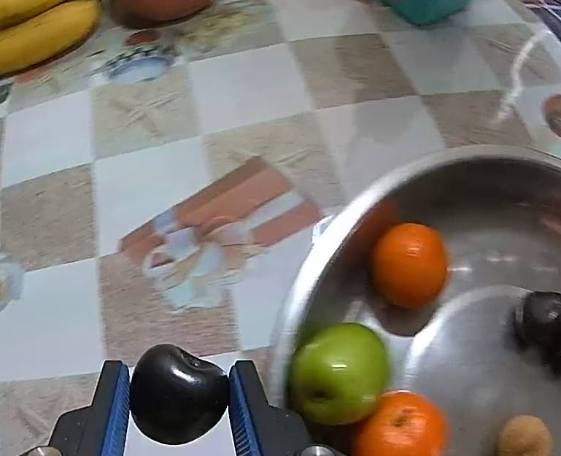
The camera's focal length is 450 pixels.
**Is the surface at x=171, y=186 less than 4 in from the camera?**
Nope.

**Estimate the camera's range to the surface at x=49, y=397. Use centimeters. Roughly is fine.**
The depth is 19 cm.

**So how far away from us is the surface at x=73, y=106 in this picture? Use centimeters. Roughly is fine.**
About 26 cm from the camera.

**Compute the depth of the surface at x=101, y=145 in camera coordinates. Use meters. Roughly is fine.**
0.25 m, roughly.

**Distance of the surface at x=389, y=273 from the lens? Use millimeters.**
Maybe 186 mm.

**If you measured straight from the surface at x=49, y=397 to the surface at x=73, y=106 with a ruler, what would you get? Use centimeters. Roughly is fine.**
Best guess: 18 cm.

